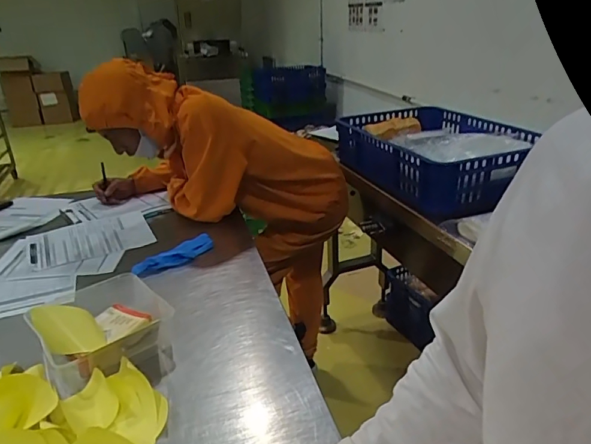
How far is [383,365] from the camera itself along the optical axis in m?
2.02

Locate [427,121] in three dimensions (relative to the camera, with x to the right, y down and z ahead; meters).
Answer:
(0.433, -0.330, 1.483)

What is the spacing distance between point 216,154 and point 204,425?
60.8cm

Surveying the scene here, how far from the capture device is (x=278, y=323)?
805 mm

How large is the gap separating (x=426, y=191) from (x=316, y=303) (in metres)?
0.85

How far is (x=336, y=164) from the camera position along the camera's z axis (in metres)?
1.42

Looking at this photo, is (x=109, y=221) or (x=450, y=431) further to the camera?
(x=109, y=221)

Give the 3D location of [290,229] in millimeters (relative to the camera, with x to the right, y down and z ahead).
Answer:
(-16, 23, 1373)

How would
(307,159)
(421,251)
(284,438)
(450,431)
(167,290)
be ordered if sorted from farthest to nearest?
1. (421,251)
2. (307,159)
3. (167,290)
4. (284,438)
5. (450,431)

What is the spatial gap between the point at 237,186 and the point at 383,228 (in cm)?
43.1

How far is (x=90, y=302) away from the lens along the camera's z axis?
0.81 meters

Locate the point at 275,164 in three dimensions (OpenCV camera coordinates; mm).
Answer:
(-55, -158, 1233)

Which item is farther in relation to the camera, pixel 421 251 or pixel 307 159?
pixel 421 251

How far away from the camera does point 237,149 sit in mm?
1099

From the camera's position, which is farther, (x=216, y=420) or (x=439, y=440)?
(x=216, y=420)

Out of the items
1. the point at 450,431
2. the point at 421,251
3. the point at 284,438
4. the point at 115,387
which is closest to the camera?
the point at 450,431

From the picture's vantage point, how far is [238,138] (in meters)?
1.10

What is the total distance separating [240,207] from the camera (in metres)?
1.18

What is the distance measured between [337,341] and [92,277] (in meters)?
1.27

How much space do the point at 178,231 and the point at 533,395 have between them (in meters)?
1.06

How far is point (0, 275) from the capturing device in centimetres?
101.0

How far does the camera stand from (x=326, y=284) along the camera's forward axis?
6.285ft

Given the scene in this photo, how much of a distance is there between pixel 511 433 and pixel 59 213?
1313 mm
